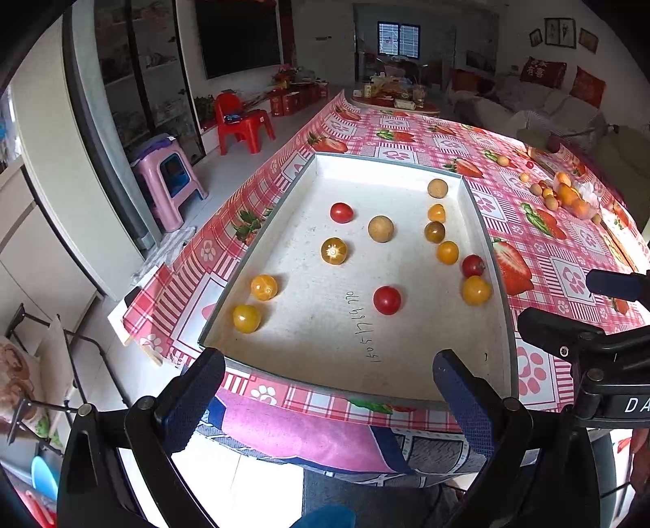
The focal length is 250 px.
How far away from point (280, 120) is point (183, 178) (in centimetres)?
174.7

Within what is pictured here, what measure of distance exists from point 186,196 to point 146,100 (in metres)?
0.776

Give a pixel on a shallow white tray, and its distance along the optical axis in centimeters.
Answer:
(420, 338), 17.5 centimeters

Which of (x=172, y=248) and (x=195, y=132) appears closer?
(x=172, y=248)

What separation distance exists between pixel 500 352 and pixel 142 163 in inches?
55.77

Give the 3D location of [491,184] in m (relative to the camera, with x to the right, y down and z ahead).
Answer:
(0.282, -0.161, 0.342)

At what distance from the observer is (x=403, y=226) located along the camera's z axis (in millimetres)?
259

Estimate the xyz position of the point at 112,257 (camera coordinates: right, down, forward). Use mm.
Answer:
(-1000, -94, 846)

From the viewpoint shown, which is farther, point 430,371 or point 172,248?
point 172,248

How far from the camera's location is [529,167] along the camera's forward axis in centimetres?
41.8

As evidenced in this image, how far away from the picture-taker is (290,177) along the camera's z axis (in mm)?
316

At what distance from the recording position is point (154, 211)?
108.9cm

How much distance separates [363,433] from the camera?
13.4 cm

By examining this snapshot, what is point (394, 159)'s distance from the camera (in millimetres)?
383

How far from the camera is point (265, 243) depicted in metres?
0.221

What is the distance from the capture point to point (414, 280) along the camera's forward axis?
21.1 centimetres

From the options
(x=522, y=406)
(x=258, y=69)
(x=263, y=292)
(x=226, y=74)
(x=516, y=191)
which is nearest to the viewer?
(x=522, y=406)

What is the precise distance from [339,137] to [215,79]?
92.84 inches
